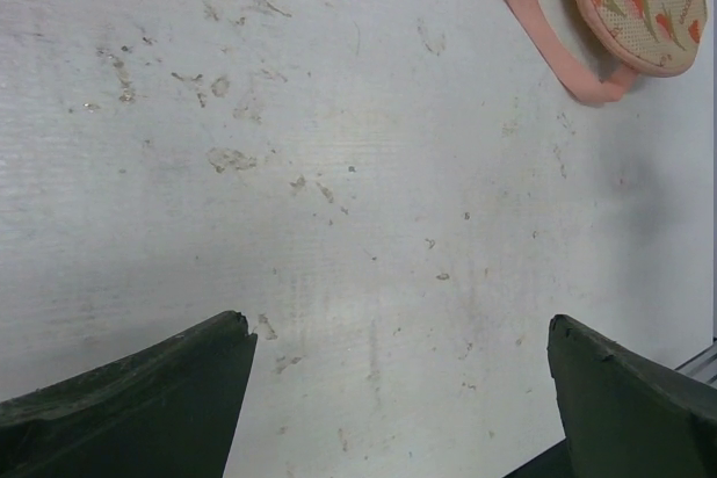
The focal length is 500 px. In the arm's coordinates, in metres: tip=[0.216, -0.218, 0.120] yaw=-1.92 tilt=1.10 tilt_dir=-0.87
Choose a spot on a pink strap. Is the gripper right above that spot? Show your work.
Pink strap: at (592, 91)
Where the gripper would land: (238, 301)
Offset right in the picture ≈ 0.289 m
Offset up in the picture ≈ 0.160 m
Picture right, in the arm's axes = (cos(yaw), sin(yaw)) = (cos(-1.92), sin(-1.92)) = (-0.342, -0.940)
Picture up, in the arm's axes = (-sin(yaw), cos(yaw)) = (0.940, -0.342)
Move = offset right × picture right + offset up × picture up = 0.289 × (-0.342, -0.940) + 0.160 × (0.940, -0.342) = (0.052, -0.326) m
Goal = tip + move = (0.216, -0.218) + (0.052, -0.326) = (0.268, -0.544) m
Length of the move = √(0.052² + (-0.326)²) = 0.330 m
Lined up (within 0.02 m)? 0.330 ≥ 0.02, so no
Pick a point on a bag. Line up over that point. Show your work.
Bag: at (643, 15)
Where the gripper would land: (238, 301)
Offset right in the picture ≈ 0.311 m
Offset up in the picture ≈ 0.219 m
Picture right, in the arm's axes = (cos(yaw), sin(yaw)) = (cos(-1.92), sin(-1.92)) = (-0.342, -0.940)
Picture up, in the arm's axes = (-sin(yaw), cos(yaw)) = (0.940, -0.342)
Move = offset right × picture right + offset up × picture up = 0.311 × (-0.342, -0.940) + 0.219 × (0.940, -0.342) = (0.099, -0.367) m
Goal = tip + move = (0.216, -0.218) + (0.099, -0.367) = (0.315, -0.585) m
Length of the move = √(0.099² + (-0.367)²) = 0.380 m
Lined up already (within 0.02 m)? 0.380 ≥ 0.02, so no
